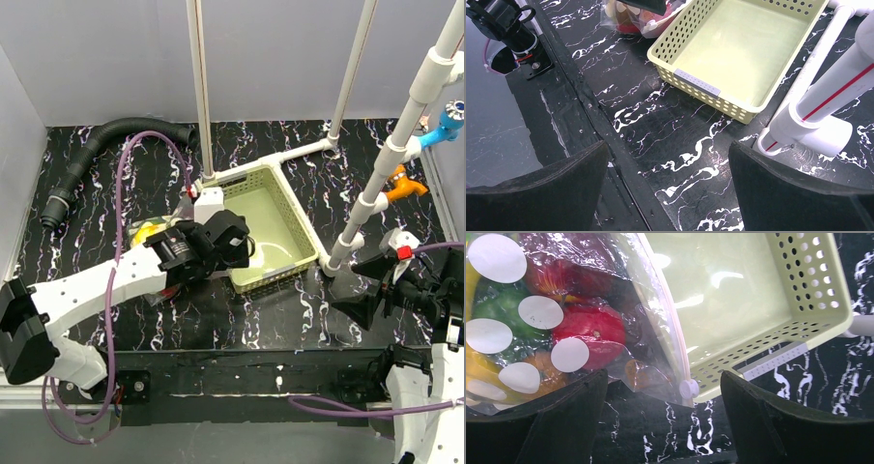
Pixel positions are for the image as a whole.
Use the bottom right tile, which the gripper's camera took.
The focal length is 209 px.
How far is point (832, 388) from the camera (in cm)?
33.1
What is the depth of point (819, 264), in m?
0.233
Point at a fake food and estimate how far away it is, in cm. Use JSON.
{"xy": [591, 331], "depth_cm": 17.7}
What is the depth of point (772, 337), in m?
0.274
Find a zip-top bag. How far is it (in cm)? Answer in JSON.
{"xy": [562, 305], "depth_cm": 15.8}
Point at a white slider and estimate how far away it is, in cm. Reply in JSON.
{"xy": [689, 388], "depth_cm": 16.6}
